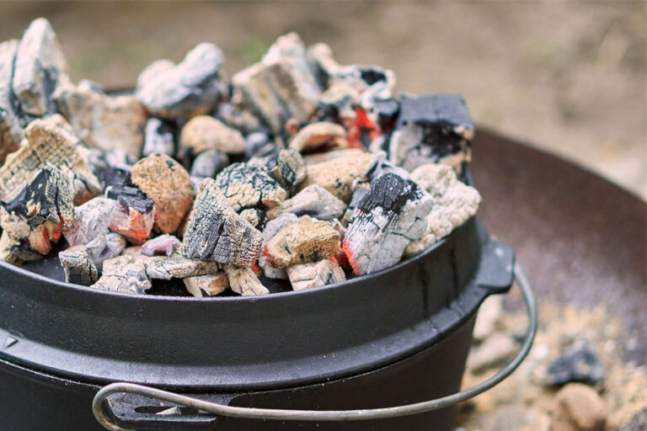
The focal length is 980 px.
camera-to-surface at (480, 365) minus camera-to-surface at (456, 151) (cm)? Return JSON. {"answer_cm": 15.8}
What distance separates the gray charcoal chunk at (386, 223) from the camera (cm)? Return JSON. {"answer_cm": 48.2}
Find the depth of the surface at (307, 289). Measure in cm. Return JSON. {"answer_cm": 46.9}
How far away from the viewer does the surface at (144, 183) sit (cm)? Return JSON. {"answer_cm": 51.3}
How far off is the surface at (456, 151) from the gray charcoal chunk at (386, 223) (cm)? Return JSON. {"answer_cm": 10.2}
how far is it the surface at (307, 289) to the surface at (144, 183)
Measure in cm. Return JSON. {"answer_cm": 10.6}
